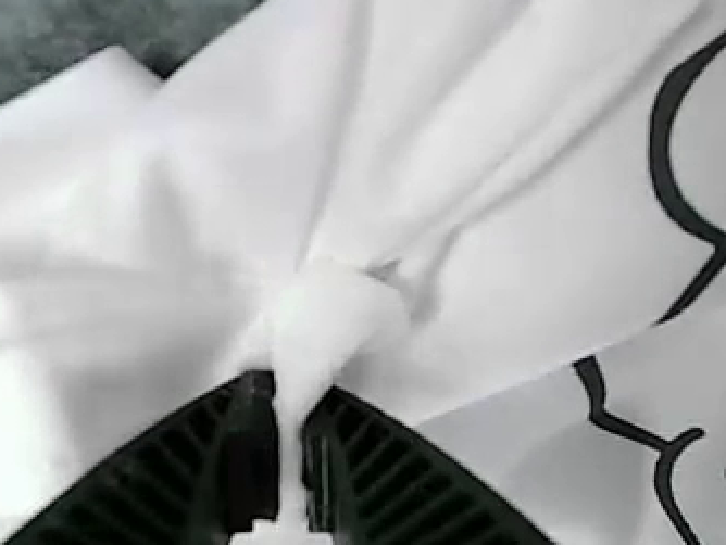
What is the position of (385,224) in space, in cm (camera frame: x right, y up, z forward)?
(0.3, 0.6, 12.3)

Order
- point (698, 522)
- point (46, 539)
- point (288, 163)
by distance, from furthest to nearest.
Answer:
point (698, 522)
point (288, 163)
point (46, 539)

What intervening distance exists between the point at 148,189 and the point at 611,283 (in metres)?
0.06

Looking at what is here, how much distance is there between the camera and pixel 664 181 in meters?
0.12

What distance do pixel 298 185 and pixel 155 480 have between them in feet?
0.12

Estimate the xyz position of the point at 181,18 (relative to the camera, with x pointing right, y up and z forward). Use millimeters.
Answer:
(-22, 30, 116)

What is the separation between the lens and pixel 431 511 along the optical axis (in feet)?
0.34

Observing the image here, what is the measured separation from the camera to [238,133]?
115mm

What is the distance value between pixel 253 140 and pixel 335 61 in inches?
0.53

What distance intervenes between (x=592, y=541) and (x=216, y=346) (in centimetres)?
6.1

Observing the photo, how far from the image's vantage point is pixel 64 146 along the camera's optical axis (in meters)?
0.12

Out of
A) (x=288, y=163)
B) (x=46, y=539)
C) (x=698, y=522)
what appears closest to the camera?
(x=46, y=539)

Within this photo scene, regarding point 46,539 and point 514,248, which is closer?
point 46,539

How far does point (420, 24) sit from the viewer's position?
0.366ft

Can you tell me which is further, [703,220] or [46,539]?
[703,220]

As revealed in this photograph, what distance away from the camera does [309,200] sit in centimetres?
12.0

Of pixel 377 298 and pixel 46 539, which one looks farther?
pixel 377 298

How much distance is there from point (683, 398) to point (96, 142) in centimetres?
8.4

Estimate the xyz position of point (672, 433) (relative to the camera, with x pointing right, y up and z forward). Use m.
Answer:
(0.042, -0.022, 0.138)

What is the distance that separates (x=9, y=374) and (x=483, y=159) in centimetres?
6.6

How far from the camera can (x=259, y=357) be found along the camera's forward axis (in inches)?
5.17

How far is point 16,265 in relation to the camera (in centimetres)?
12.3

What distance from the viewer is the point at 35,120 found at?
0.12 m
